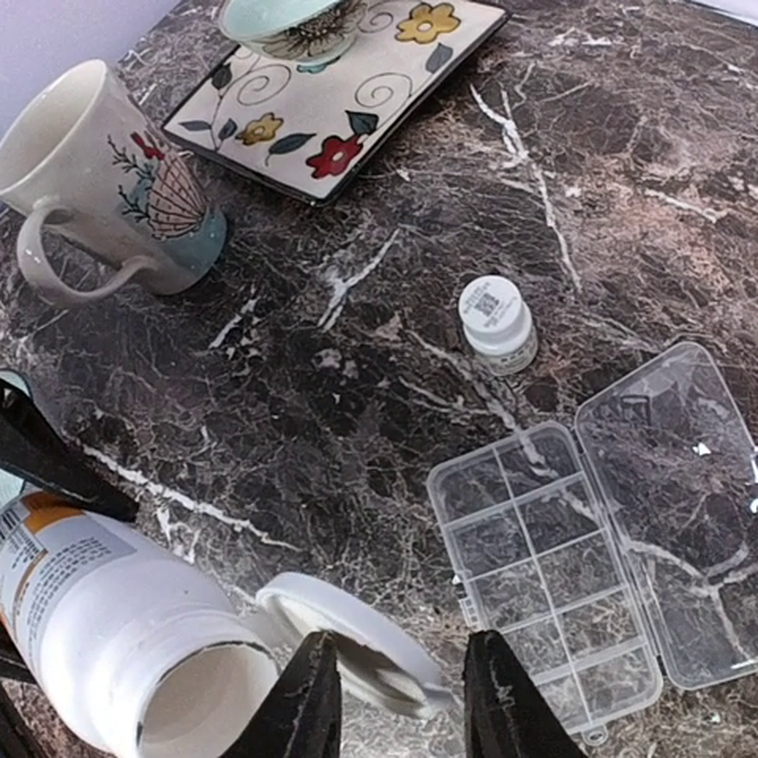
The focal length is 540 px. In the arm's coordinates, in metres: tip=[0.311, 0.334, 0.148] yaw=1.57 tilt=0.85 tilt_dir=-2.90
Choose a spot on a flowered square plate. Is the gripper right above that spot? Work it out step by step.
Flowered square plate: at (294, 127)
Where the gripper would land: (402, 655)
Gap right in the picture ≈ -0.110 m
Gap up in the picture ≈ 0.300 m
Picture right, in the arm's axes = (cos(yaw), sin(yaw)) = (cos(1.57), sin(1.57)) = (0.001, 1.000)
Picture up, in the arm's axes = (-sin(yaw), cos(yaw)) = (-1.000, 0.001)
Move = gap right * picture right + gap up * picture up = -0.110 * (0.001, 1.000) + 0.300 * (-1.000, 0.001) = (-0.300, -0.110) m
Goal = tip + move = (0.311, 0.334) + (-0.300, -0.110) = (0.011, 0.224) m
Distance to move = sqrt((-0.300)^2 + (-0.110)^2) = 0.320 m
Lined up (within 0.02 m)? 0.320 >= 0.02, so no
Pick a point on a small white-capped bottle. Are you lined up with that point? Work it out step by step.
Small white-capped bottle: at (501, 335)
Where the gripper would land: (402, 655)
Gap right in the picture ≈ 0.015 m
Gap up in the picture ≈ 0.106 m
Picture right, in the arm's axes = (cos(yaw), sin(yaw)) = (cos(1.57), sin(1.57)) = (0.001, 1.000)
Picture up, in the arm's axes = (-sin(yaw), cos(yaw)) = (-1.000, 0.001)
Move = gap right * picture right + gap up * picture up = 0.015 * (0.001, 1.000) + 0.106 * (-1.000, 0.001) = (-0.106, 0.015) m
Goal = tip + move = (0.311, 0.334) + (-0.106, 0.015) = (0.205, 0.349) m
Distance to move = sqrt((-0.106)^2 + 0.015^2) = 0.107 m
Lined up (within 0.02 m)? 0.107 >= 0.02, so no
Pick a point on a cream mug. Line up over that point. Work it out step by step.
Cream mug: at (79, 165)
Where the gripper would land: (402, 655)
Gap right in the picture ≈ -0.163 m
Gap up in the picture ≈ 0.188 m
Picture right, in the arm's axes = (cos(yaw), sin(yaw)) = (cos(1.57), sin(1.57)) = (0.001, 1.000)
Picture up, in the arm's axes = (-sin(yaw), cos(yaw)) = (-1.000, 0.001)
Move = gap right * picture right + gap up * picture up = -0.163 * (0.001, 1.000) + 0.188 * (-1.000, 0.001) = (-0.188, -0.163) m
Goal = tip + move = (0.311, 0.334) + (-0.188, -0.163) = (0.123, 0.171) m
Distance to move = sqrt((-0.188)^2 + (-0.163)^2) = 0.249 m
Lined up already (within 0.02 m)? 0.249 >= 0.02, so no
